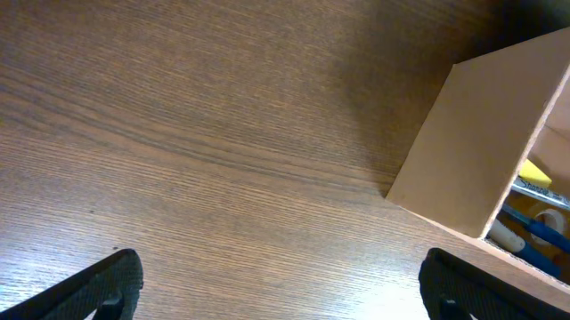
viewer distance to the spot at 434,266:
3.4 inches
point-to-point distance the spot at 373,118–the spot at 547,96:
4.4 inches
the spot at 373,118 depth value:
9.7 inches
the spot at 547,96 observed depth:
6.1 inches
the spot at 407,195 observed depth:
9.1 inches
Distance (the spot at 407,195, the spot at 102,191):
9.4 inches
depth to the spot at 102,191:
8.6 inches
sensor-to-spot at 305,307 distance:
9.9 inches
